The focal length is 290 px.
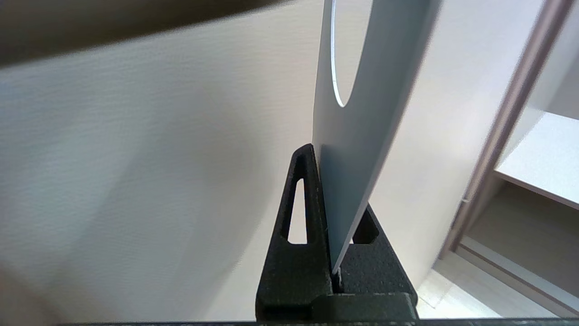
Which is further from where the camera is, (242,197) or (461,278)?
(461,278)

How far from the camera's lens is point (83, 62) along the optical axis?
10.7cm

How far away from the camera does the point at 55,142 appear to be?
0.112 meters

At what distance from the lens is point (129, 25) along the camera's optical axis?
0.114 meters

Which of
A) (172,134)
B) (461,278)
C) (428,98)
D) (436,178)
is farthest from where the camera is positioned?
(461,278)

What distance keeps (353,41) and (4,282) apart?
0.227 meters

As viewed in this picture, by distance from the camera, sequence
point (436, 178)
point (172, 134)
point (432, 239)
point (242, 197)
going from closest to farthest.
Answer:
point (172, 134), point (242, 197), point (436, 178), point (432, 239)

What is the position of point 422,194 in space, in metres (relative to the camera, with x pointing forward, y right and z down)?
(0.528, 0.239, 0.050)

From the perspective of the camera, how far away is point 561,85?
102.7 cm

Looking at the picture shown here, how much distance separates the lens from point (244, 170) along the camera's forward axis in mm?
187

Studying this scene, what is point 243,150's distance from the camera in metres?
0.180

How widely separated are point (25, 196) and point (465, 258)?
1252 millimetres

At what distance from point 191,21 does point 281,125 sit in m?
0.085

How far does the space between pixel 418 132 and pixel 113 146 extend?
0.357 meters

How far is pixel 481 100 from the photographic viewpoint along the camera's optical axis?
1.845ft

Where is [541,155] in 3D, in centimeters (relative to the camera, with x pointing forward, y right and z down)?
(89.7, 77.5, -3.3)

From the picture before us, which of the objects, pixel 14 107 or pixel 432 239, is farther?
pixel 432 239

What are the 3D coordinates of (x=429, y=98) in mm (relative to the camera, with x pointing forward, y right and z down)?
(363, 172, -85)

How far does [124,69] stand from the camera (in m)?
0.117

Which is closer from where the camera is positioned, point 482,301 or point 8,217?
point 8,217

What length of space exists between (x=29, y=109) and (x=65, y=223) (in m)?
0.052

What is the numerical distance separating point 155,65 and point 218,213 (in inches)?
3.79

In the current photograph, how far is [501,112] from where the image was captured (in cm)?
72.1
